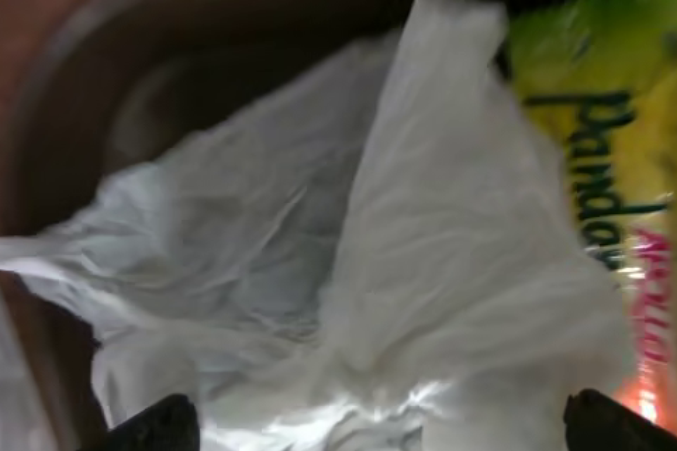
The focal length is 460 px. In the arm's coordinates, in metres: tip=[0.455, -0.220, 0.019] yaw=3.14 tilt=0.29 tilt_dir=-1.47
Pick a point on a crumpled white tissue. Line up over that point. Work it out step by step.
Crumpled white tissue: pixel (348, 310)
Spot straight below the gripper: (373, 416)
Error right in the image: about -0.006 m
Error up in the image: about 0.022 m
Image right, in the arm's axes = (cos(yaw), sin(yaw)) = (cos(3.14), sin(3.14)) = (-1.000, 0.002)
Image up, in the arm's axes = (-sin(yaw), cos(yaw)) = (-0.002, -1.000)
Move = error right * image right + error up * image up = -0.006 * (-1.000, 0.002) + 0.022 * (-0.002, -1.000) = (0.006, -0.022) m
New position = tip + move = (0.455, -0.220) + (0.006, -0.022) = (0.461, -0.242) m
Distance to move = sqrt(0.006^2 + (-0.022)^2) = 0.023 m
Lined up to begin with (within 0.02 m)? 0.023 >= 0.02, so no
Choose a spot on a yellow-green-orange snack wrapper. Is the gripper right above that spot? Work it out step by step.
Yellow-green-orange snack wrapper: pixel (642, 185)
Spot straight below the gripper: (373, 416)
Error right in the image: about 0.056 m
Error up in the image: about 0.048 m
Image right, in the arm's axes = (cos(yaw), sin(yaw)) = (cos(3.14), sin(3.14)) = (-1.000, 0.002)
Image up, in the arm's axes = (-sin(yaw), cos(yaw)) = (-0.002, -1.000)
Move = error right * image right + error up * image up = 0.056 * (-1.000, 0.002) + 0.048 * (-0.002, -1.000) = (-0.056, -0.048) m
New position = tip + move = (0.455, -0.220) + (-0.056, -0.048) = (0.399, -0.268) m
Distance to move = sqrt((-0.056)^2 + (-0.048)^2) = 0.074 m
Lined up (within 0.02 m)? 0.074 >= 0.02, so no
